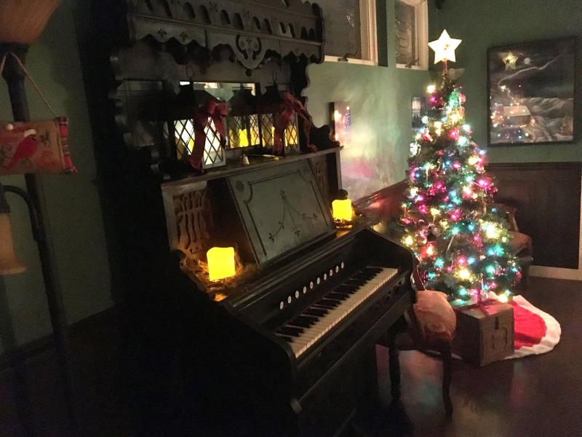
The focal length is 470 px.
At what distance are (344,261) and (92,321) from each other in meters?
1.22

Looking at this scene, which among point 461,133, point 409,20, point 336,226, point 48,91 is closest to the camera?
point 48,91

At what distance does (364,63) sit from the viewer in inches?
146

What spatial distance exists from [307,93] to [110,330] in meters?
1.84

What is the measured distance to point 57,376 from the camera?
1.58 meters

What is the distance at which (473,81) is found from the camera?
4.85 m

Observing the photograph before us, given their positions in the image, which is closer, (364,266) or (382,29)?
(364,266)

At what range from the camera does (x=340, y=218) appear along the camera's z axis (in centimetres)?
253

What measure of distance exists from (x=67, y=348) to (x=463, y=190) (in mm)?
3191

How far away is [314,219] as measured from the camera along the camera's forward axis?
2.25 meters

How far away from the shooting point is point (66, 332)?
1.37 meters

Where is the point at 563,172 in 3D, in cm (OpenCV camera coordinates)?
(263, -45, 456)

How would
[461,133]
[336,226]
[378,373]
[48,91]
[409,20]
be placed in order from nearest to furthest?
[48,91] → [336,226] → [378,373] → [461,133] → [409,20]

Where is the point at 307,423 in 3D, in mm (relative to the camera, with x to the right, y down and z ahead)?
(58, 725, 1672)

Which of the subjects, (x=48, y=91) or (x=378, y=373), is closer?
(x=48, y=91)

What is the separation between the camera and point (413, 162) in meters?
3.94

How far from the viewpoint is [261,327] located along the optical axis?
154 centimetres

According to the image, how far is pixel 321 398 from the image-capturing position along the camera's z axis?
1.78 metres

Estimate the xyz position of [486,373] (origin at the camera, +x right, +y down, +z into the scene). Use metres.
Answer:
(1.27, 1.00, 3.07)

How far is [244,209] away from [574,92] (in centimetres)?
396

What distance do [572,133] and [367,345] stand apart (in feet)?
11.8

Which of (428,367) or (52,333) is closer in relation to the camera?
(52,333)

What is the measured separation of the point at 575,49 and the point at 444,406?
3541mm
